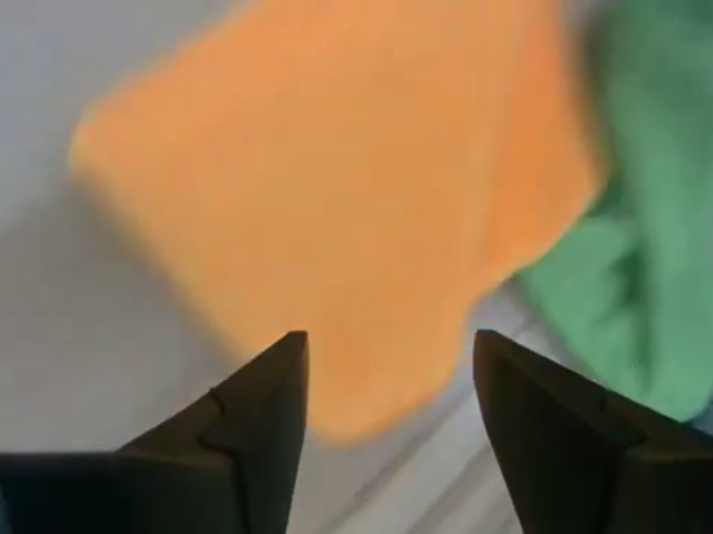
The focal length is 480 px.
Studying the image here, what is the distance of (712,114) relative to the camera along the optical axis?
0.898ft

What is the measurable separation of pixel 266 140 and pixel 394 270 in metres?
0.083

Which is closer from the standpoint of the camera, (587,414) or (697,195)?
(587,414)

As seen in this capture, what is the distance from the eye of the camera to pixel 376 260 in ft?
0.716

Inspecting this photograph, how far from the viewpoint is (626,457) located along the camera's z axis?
0.057 metres

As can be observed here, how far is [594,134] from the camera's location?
279mm

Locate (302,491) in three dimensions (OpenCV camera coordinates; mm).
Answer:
(-25, 105, 221)

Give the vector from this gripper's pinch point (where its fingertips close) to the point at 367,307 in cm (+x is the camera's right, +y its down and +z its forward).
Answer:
(-0.4, -0.2, 11.1)

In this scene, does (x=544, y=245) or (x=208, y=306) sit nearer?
(x=208, y=306)

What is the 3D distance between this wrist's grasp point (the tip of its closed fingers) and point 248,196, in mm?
100

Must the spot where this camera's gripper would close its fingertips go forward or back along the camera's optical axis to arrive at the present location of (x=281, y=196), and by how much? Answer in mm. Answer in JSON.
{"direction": "forward", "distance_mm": 80}

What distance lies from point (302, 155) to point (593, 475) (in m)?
0.155

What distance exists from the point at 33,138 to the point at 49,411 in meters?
0.090

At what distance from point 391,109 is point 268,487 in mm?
172

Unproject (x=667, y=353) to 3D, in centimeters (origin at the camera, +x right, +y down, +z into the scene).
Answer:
(22.6, 6.3, 34.9)

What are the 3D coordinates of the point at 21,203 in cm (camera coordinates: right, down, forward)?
(-10.3, -1.9, 14.5)

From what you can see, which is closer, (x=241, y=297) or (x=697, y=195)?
(x=241, y=297)

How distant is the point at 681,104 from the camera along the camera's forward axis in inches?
10.53

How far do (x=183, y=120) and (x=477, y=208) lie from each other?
0.145 m

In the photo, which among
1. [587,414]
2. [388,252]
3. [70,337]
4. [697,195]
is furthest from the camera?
[697,195]

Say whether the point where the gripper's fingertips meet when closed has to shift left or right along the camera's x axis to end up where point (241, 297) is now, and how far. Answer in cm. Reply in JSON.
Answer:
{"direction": "left", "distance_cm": 5.4}

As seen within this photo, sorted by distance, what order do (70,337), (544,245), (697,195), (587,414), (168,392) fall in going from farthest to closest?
(697,195) → (544,245) → (168,392) → (70,337) → (587,414)

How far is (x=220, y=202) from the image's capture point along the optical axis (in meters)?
0.177

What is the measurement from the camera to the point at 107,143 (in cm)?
15.4

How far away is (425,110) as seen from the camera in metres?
0.217

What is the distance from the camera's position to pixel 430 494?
0.268 metres

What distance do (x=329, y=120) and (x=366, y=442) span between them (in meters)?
0.153
